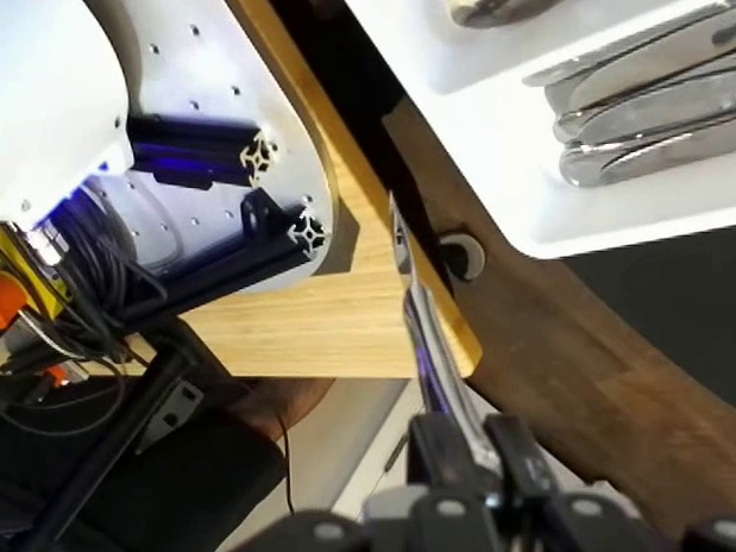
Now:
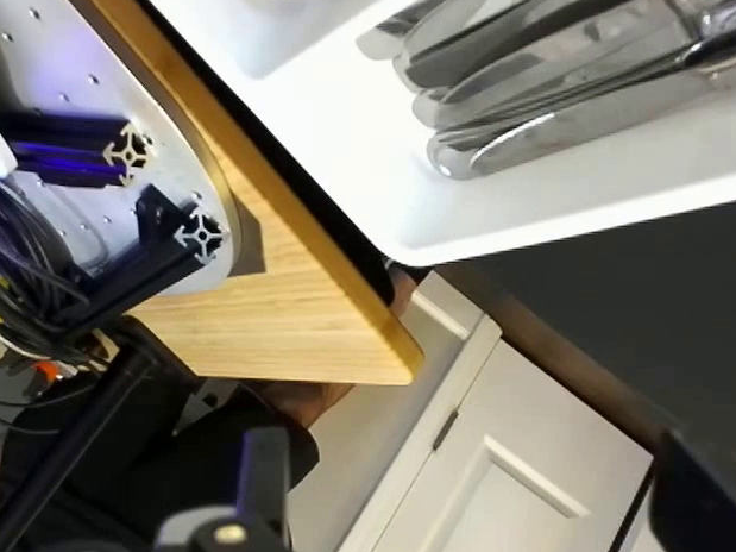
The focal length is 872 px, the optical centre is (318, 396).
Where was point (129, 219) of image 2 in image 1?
[222, 220]
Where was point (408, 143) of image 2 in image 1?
[540, 157]
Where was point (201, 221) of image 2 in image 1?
[308, 222]
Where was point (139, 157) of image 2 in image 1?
[264, 162]
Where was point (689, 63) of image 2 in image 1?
out of view
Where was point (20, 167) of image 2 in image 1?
[137, 166]
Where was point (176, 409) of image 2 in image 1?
[148, 425]
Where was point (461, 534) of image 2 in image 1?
out of view
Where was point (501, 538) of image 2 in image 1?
out of view
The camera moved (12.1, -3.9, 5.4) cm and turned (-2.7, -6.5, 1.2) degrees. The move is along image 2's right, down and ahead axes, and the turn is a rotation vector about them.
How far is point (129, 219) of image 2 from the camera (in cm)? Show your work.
Same point in image 1: (222, 220)
Lens distortion: small
With the camera's turn undone = (222, 220) rotated by (2.7, 6.5, -1.2) degrees = (317, 179)
Shift in x = 317 - 129 = 188 px
Pixels from centre = 317 - 318 = -1 px
Depth = (focal length · move right - pixels from centre · move ahead) / shift = (872 · 12.1 - (-1) · 5.4) / 188 = (10551.2 - (-5.4)) / 188 = 10556.6 / 188 = 56.2 cm
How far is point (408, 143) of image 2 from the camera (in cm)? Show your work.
Same point in image 1: (540, 157)
Lens distortion: small
With the camera's turn undone = (540, 157) rotated by (2.7, 6.5, -1.2) degrees = (647, 97)
Shift in x = 647 - 408 = 239 px
Pixels from centre = 647 - 318 = 329 px
Depth = (focal length · move right - pixels from centre · move ahead) / shift = (872 · 12.1 - 329 · 5.4) / 239 = (10551.2 - 1776.6) / 239 = 8774.6 / 239 = 36.7 cm
